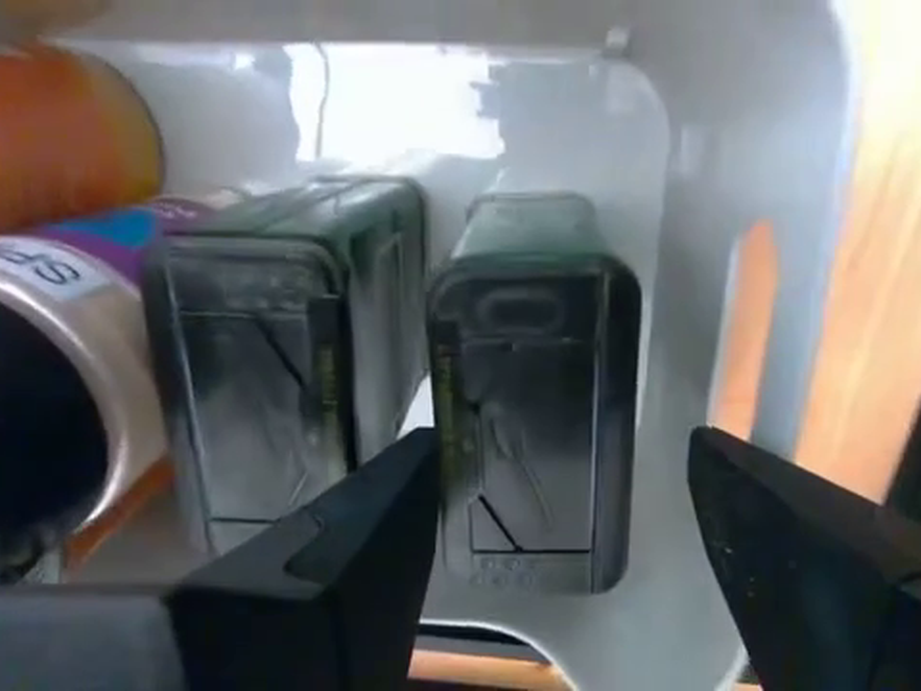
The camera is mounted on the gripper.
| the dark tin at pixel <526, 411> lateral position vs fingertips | 0.6 cm to the left |
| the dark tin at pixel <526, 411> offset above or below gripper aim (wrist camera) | 1.5 cm up |
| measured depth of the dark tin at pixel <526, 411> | 9.2 cm |
